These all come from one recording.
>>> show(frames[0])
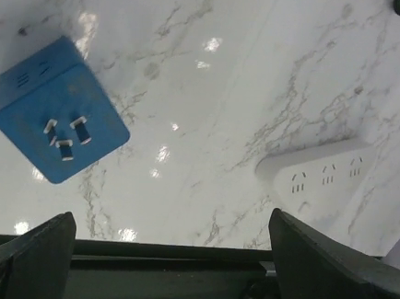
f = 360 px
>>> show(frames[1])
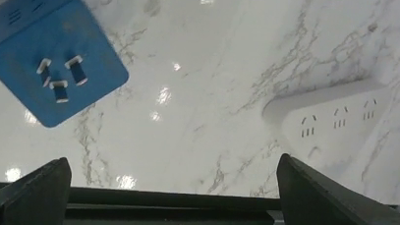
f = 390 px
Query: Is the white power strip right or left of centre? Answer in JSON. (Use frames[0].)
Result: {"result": "right"}
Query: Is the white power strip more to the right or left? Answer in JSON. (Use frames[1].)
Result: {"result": "right"}
